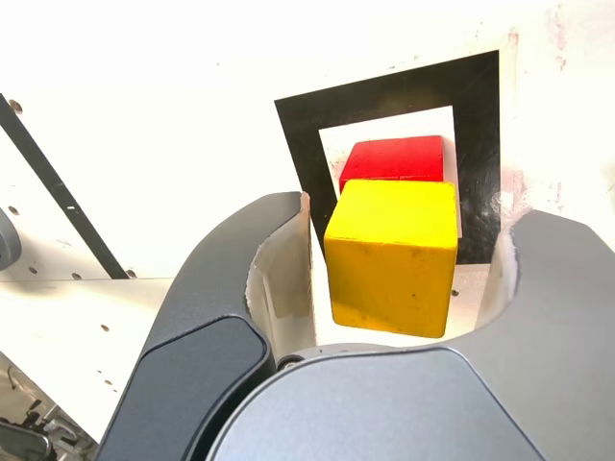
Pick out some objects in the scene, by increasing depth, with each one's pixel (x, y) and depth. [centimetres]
yellow cube: [391, 246]; 11.1 cm
red cube: [410, 158]; 15.5 cm

